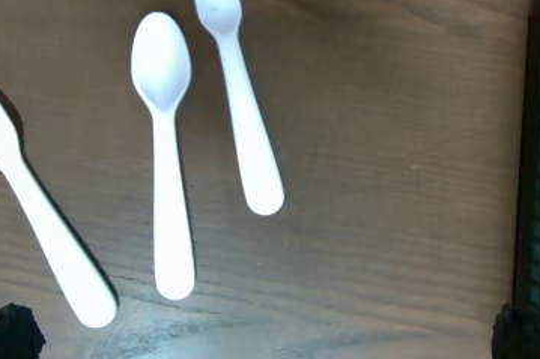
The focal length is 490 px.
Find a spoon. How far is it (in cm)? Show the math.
Position in the image: (161, 54)
Edges: (159, 12), (166, 296)
Apparent size = √((166 − 159)² + (296 − 12)²) = 284 px
Actual size ≈ 16.1 cm
Distance from the camera = focal length × actual size / apparent size = 490 × 16.1 / 284 = 27.8 cm
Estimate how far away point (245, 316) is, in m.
0.28
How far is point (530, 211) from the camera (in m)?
0.28
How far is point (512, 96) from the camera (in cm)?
30.0
